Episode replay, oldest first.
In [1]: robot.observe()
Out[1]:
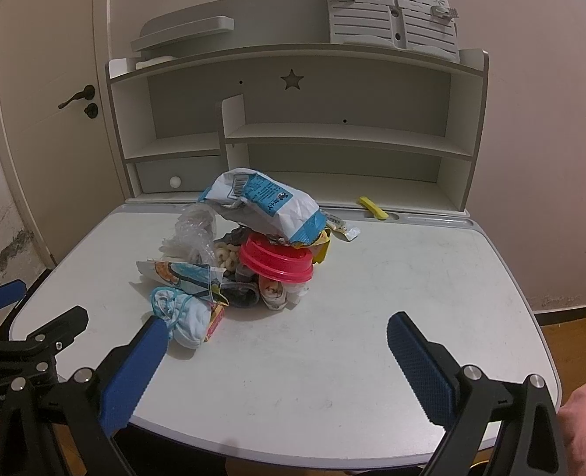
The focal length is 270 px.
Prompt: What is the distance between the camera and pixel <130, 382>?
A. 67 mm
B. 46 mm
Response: A. 67 mm

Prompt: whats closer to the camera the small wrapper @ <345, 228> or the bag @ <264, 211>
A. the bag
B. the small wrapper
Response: A. the bag

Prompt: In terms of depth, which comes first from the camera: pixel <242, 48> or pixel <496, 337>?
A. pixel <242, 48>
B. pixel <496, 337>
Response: B. pixel <496, 337>

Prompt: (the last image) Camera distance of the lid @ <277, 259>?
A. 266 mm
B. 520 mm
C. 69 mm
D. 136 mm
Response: A. 266 mm

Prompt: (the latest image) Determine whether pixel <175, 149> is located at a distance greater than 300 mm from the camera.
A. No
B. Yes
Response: B. Yes

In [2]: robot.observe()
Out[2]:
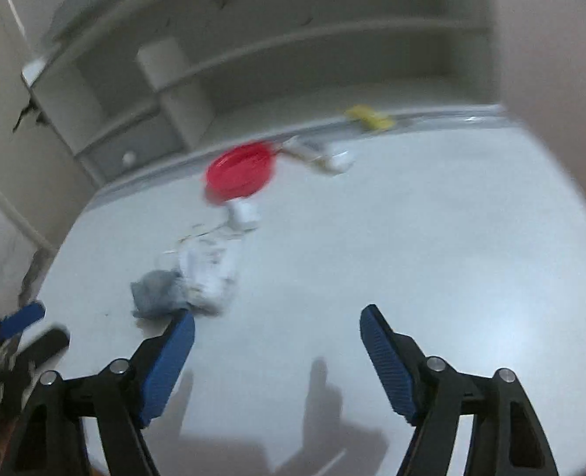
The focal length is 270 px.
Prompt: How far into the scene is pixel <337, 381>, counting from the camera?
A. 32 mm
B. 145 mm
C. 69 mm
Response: B. 145 mm

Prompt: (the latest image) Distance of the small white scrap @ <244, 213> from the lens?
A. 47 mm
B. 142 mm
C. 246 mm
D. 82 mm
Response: C. 246 mm

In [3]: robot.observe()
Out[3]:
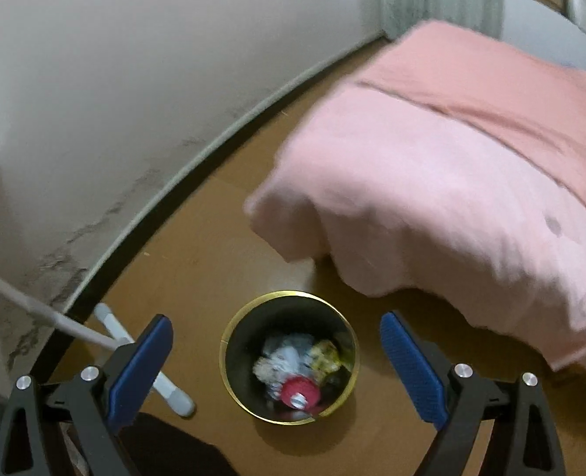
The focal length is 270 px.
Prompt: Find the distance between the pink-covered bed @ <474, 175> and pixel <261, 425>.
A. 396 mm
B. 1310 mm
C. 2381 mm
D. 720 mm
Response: D. 720 mm

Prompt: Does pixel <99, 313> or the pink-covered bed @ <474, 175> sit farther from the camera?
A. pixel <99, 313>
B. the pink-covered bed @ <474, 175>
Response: A. pixel <99, 313>

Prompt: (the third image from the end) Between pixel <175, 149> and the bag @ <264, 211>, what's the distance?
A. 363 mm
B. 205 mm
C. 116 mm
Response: A. 363 mm

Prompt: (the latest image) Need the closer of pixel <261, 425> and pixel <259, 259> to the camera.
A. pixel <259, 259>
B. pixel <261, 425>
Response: B. pixel <261, 425>

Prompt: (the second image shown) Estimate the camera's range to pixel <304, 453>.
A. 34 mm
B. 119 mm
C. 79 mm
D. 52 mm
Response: B. 119 mm

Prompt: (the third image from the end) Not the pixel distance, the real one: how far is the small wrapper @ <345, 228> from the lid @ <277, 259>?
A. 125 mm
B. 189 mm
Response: B. 189 mm

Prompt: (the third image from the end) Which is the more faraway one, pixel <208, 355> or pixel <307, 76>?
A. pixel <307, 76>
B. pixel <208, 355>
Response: A. pixel <307, 76>

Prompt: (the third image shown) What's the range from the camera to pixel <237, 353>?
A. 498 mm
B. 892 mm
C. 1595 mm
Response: A. 498 mm

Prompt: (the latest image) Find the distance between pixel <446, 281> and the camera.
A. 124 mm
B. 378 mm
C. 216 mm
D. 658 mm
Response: B. 378 mm

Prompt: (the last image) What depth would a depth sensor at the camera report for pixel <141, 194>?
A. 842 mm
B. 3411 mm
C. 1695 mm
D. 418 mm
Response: A. 842 mm

